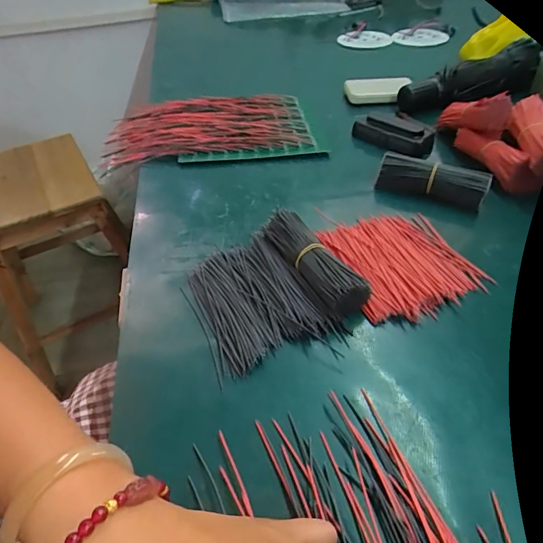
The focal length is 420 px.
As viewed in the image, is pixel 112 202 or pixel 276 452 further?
pixel 112 202

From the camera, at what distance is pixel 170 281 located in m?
0.39

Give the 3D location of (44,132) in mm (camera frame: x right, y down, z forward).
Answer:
(-772, -472, 1439)

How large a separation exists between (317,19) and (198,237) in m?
0.88

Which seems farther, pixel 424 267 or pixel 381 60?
pixel 381 60

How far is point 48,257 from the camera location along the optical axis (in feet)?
4.80

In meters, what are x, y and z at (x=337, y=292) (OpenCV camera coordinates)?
(0.052, 0.017, 0.332)

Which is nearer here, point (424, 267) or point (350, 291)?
point (350, 291)

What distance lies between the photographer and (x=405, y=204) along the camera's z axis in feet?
1.61

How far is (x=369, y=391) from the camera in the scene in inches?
12.01

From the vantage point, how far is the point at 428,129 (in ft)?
1.81

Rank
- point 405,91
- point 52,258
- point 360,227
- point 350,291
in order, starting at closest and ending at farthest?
point 350,291
point 360,227
point 405,91
point 52,258

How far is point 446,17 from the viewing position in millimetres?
967

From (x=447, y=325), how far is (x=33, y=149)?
1.07 metres

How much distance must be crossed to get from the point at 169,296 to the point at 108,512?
8.57 inches

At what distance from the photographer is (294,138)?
0.57 meters

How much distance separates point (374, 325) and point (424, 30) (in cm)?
76.0

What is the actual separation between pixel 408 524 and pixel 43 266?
4.876 ft

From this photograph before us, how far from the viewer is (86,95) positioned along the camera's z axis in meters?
1.41

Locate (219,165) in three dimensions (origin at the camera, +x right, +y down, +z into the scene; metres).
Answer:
(-0.066, -0.137, 0.543)

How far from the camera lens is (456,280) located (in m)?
0.38

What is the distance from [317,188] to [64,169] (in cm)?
72.8

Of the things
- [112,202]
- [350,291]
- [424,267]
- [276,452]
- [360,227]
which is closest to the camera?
[276,452]
